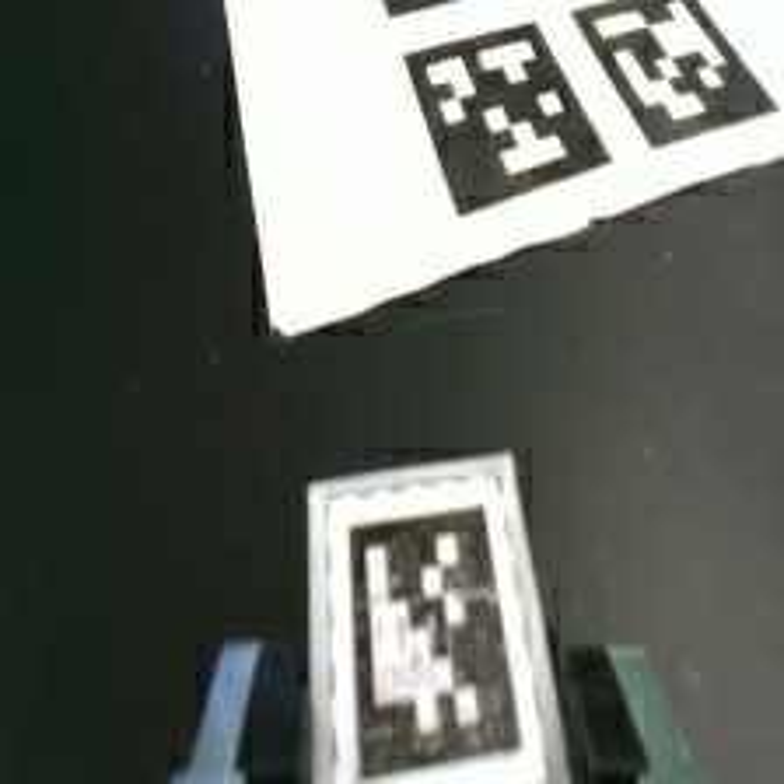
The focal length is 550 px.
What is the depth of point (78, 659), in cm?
10.0
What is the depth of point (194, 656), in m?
0.101
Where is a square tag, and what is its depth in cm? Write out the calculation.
Pixel: (505, 120)
Edges: (431, 136), (570, 88)
Size in the image = √((570 − 431)² + (136 − 88)²) = 147 px
True size ≈ 4.6 cm
Distance = focal length × true size / size in the image = 550 × 4.6 / 147 = 17.2 cm
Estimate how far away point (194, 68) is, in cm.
17.2
